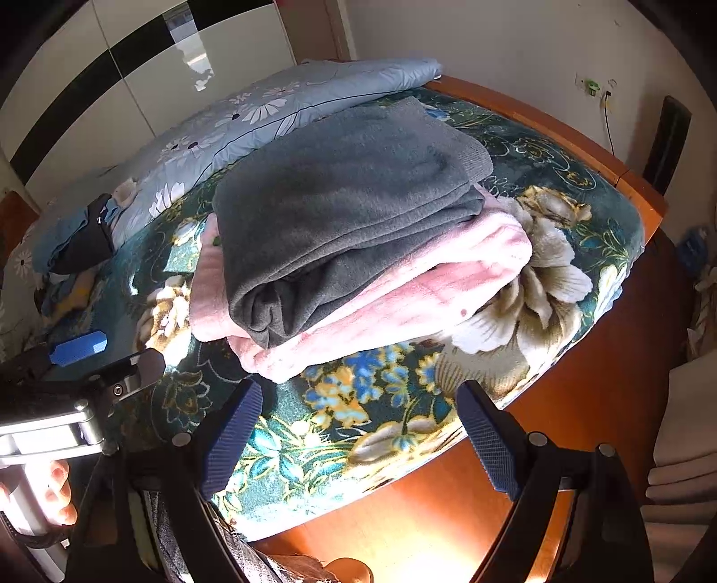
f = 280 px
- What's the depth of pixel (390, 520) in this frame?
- It's 54 centimeters away.
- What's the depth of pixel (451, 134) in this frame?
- It's 21 centimeters away.
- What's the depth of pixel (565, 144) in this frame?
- It's 36 centimeters away.
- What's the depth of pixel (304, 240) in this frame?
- It's 17 centimeters away.
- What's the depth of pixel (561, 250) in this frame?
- It's 25 centimeters away.
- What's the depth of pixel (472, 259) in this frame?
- It's 23 centimeters away.
